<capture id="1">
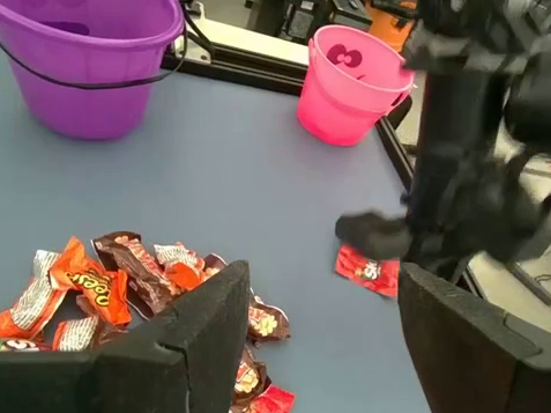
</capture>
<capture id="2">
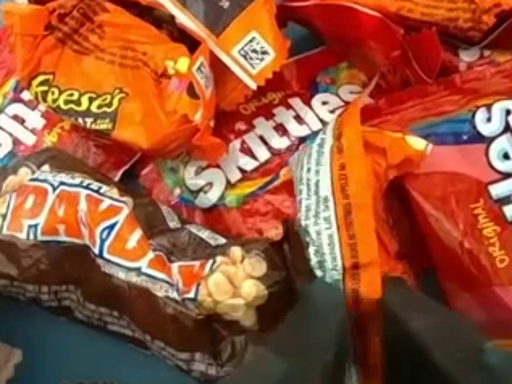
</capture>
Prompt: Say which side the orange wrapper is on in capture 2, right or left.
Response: Left

